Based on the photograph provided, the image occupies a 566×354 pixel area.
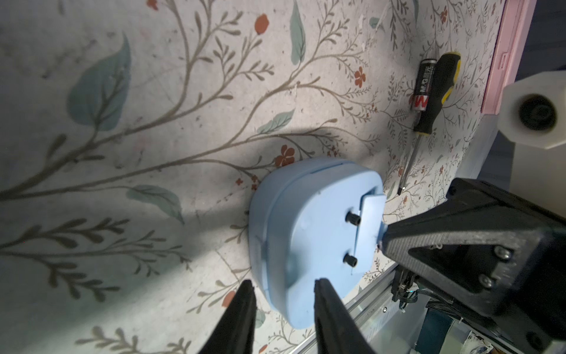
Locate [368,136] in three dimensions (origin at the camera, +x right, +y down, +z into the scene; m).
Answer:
(0.077, -0.034, 0.178)

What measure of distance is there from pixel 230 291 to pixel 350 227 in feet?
0.268

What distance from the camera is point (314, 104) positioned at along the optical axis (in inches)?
5.06

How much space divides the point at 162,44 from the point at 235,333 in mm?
100

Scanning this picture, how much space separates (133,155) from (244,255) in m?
0.078

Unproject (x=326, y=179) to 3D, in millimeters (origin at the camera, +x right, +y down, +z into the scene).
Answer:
(23, 1, 103)

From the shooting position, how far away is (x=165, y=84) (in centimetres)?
7.8

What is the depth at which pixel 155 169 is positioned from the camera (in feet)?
0.270

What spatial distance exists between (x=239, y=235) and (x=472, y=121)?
0.525 m

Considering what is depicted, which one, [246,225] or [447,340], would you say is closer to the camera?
[246,225]

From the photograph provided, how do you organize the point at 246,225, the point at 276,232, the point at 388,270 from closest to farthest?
the point at 276,232 → the point at 246,225 → the point at 388,270

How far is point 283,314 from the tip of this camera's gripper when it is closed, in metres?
0.018

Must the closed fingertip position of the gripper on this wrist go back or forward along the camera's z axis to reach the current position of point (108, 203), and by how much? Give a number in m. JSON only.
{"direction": "back", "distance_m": 0.020}

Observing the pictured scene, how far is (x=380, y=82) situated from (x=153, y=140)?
0.568 feet

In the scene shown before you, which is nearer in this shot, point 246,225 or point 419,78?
point 246,225

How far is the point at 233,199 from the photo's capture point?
0.108m

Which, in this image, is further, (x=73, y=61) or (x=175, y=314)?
(x=175, y=314)

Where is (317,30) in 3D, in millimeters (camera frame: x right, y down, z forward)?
(20, -80, 116)

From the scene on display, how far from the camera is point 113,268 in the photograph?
82mm

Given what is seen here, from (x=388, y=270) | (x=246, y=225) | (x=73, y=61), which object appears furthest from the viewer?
(x=388, y=270)

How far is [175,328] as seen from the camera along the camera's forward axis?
10.6cm

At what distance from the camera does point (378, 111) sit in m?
0.177

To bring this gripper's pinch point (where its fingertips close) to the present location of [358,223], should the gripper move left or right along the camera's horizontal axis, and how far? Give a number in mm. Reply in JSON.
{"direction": "right", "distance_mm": 44}

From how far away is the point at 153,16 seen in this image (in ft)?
0.232

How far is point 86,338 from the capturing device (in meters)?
0.082

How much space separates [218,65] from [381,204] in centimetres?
11.8

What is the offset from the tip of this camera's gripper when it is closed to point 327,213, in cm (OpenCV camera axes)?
(2.3, -3.3, 0.6)
